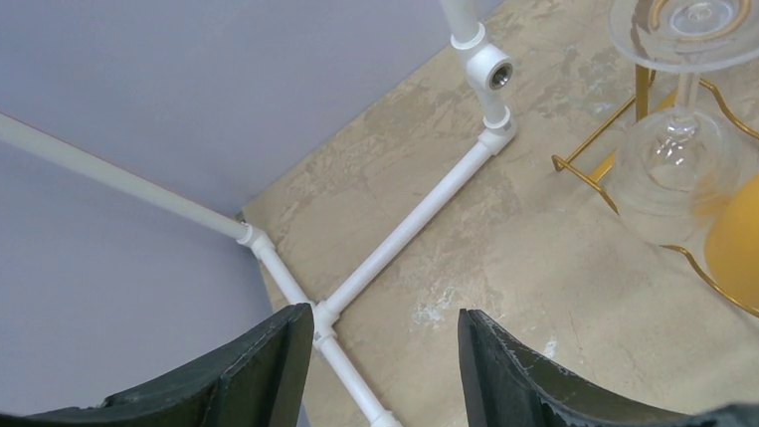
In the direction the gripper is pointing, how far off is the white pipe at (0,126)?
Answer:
About 9.9 in, forward only.
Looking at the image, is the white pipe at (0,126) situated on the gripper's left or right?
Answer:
I'm going with left.
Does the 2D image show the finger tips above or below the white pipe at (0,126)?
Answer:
In the 2D image, the finger tips are below the white pipe at (0,126).
